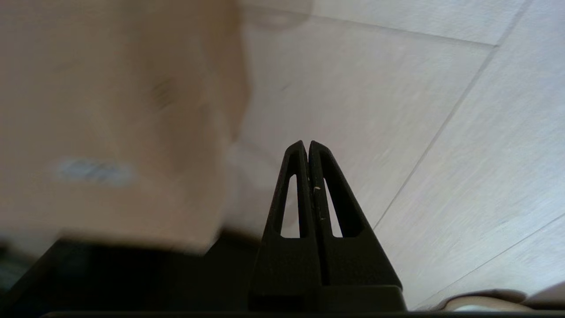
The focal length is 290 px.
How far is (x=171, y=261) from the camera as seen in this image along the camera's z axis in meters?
0.40

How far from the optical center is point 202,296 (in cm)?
37.3

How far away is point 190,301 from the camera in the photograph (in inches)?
14.30

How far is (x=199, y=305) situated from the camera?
1.205ft

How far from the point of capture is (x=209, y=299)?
373 mm

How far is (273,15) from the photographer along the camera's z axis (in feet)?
0.81

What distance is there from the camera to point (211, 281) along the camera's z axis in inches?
15.47

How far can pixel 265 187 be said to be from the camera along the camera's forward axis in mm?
427

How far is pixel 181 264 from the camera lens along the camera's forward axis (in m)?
0.40
